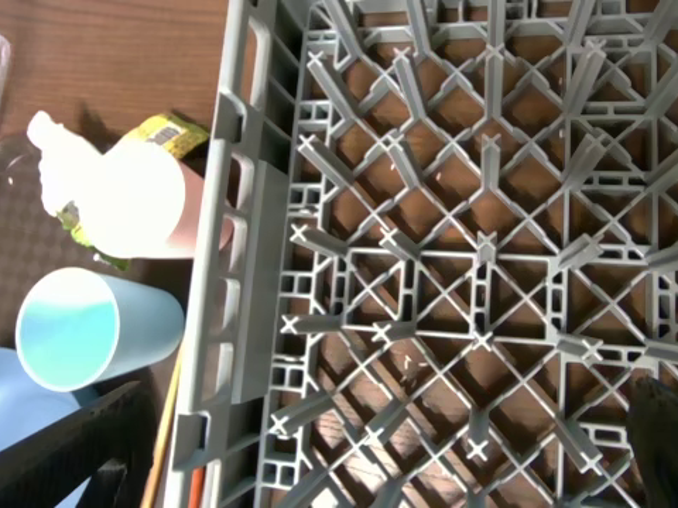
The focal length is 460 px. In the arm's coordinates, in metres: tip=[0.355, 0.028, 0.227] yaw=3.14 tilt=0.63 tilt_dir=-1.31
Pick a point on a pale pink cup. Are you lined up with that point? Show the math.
Pale pink cup: pixel (140, 196)
Spot straight below the gripper: (458, 360)
Error right in the image ~ -0.195 m
Error up in the image ~ 0.104 m
Image right, in the arm's axes = (cos(yaw), sin(yaw)) = (cos(3.14), sin(3.14)) = (-1.000, 0.002)
Image up, in the arm's axes = (-sin(yaw), cos(yaw)) = (-0.002, -1.000)
Move = error right * image right + error up * image up = -0.195 * (-1.000, 0.002) + 0.104 * (-0.002, -1.000) = (0.195, -0.104) m
Target = tip + move = (0.355, 0.028) + (0.195, -0.104) = (0.550, -0.076) m
Distance to move = sqrt(0.195**2 + (-0.104)**2) = 0.221 m
Lined up (within 0.02 m)? 0.221 >= 0.02, so no
